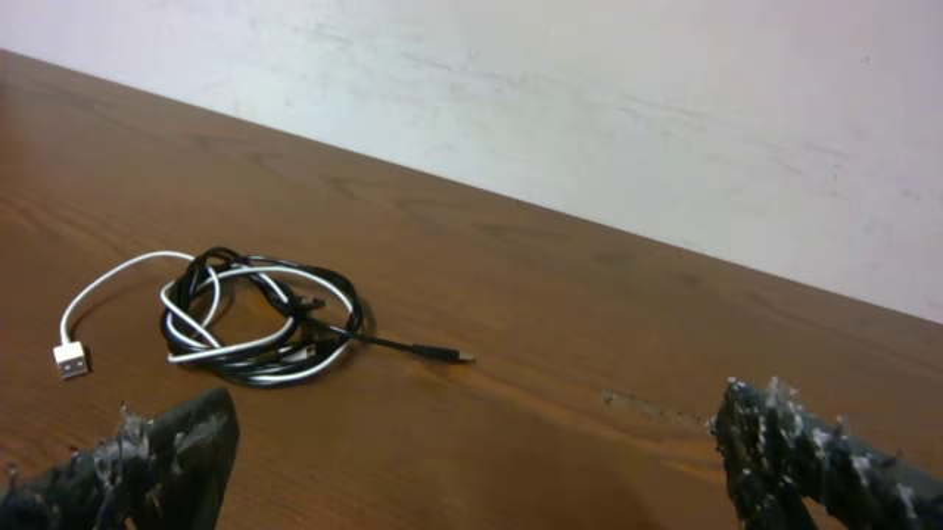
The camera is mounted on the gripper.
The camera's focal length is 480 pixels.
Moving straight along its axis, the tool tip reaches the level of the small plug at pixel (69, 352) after 16.6 centimetres.
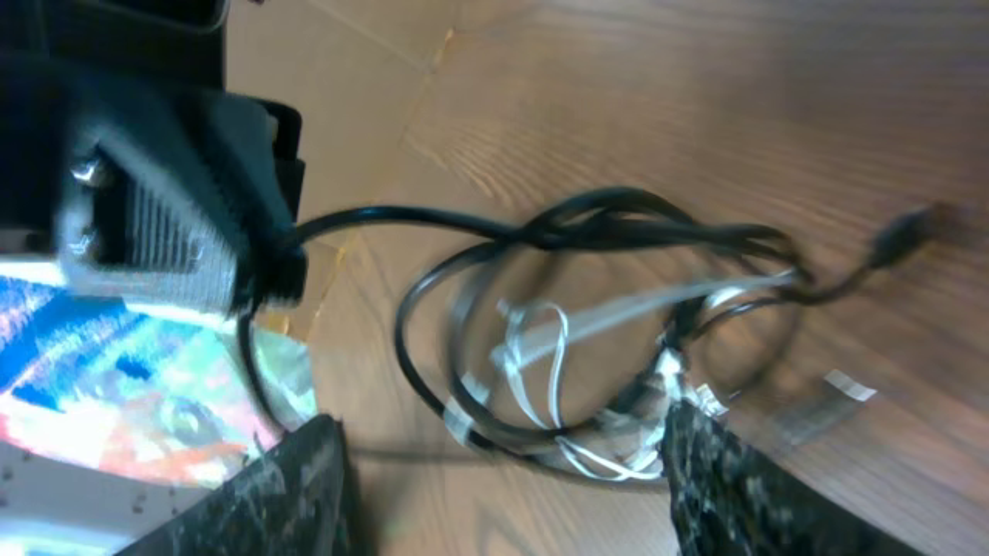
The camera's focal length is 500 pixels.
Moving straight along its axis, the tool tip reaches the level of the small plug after 14.4 centimetres.
